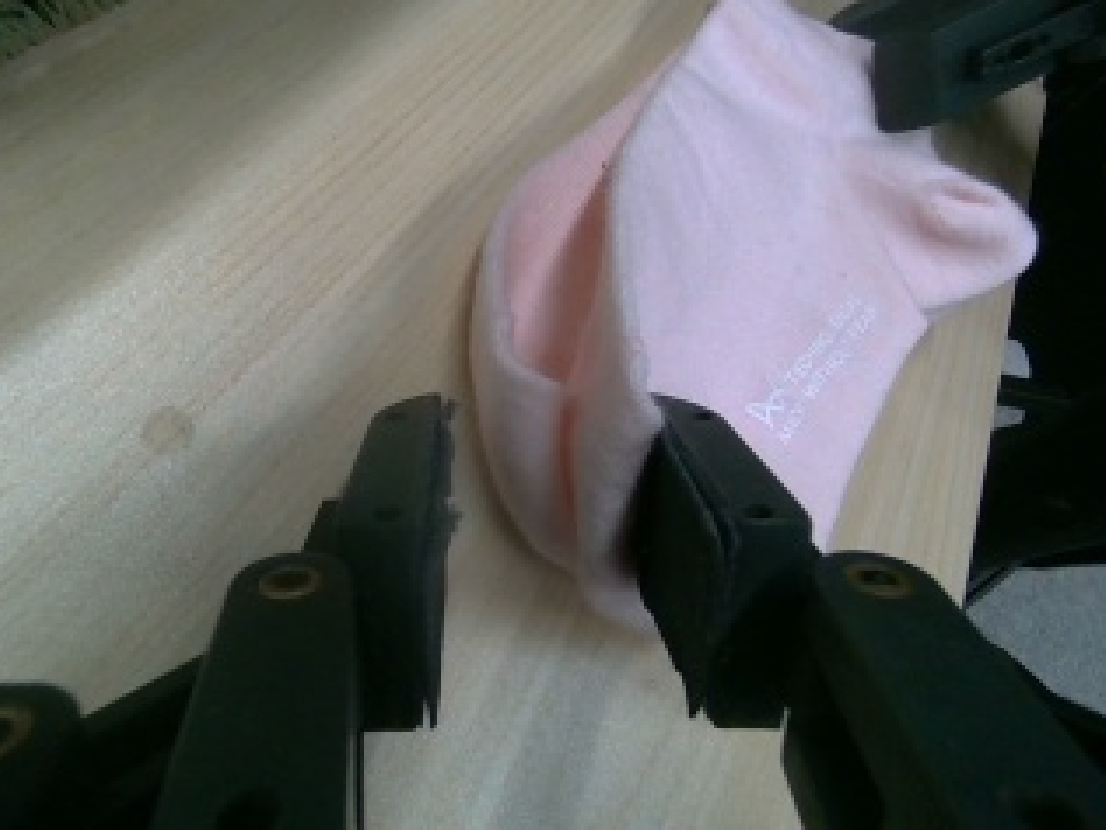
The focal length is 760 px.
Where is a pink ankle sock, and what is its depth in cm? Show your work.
Location: (729, 271)
Edges: (565, 149), (856, 462)
Size in pixels = √((856 − 565)² + (462 − 149)²) = 427 px
Physical size ≈ 8.4 cm
Distance = focal length × physical size ÷ size in pixels = 760 × 8.4 ÷ 427 = 15.0 cm
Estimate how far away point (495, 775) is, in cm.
10.3
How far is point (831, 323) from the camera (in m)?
0.161
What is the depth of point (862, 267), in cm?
17.1
